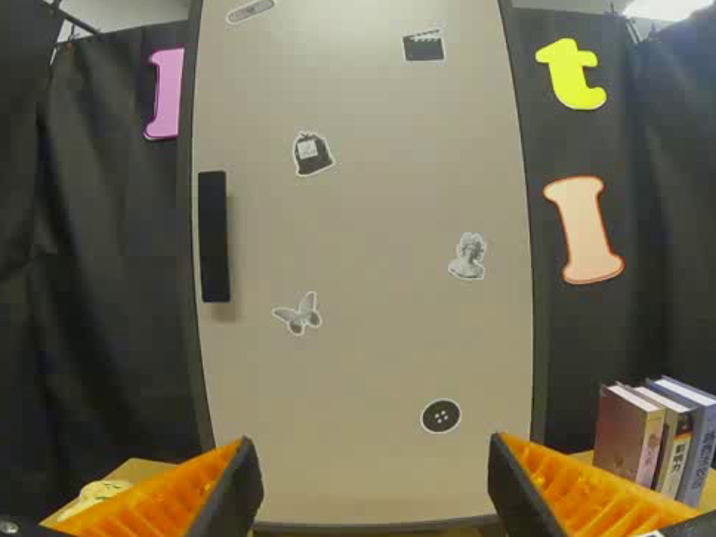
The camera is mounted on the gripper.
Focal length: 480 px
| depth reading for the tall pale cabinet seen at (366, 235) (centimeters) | 45 |
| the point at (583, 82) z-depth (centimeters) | 109 |
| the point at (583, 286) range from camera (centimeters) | 110 |
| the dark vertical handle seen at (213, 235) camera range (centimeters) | 45 |
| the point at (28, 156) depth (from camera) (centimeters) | 120 |
